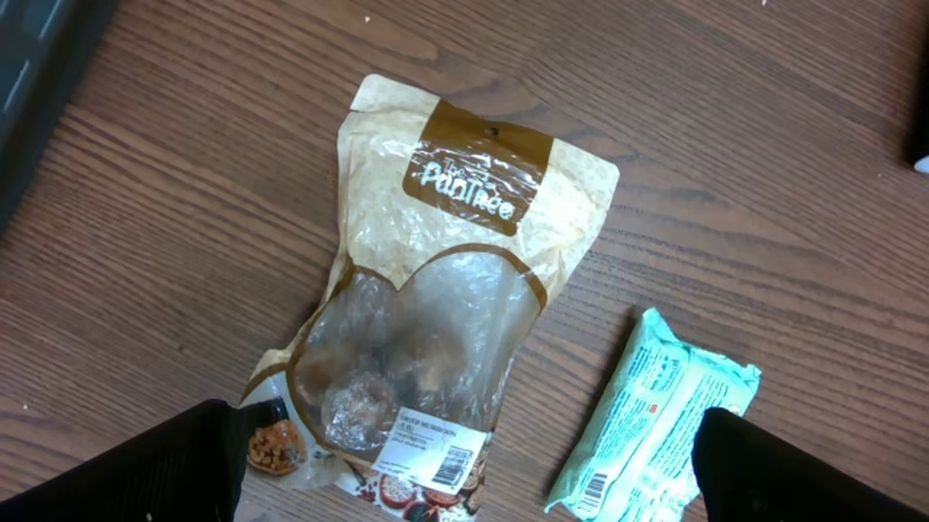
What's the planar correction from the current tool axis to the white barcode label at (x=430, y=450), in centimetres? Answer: left 1.7, down 11.7
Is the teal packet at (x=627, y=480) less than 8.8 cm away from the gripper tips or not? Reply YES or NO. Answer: NO
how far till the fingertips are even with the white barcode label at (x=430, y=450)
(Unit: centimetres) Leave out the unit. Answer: 9.9
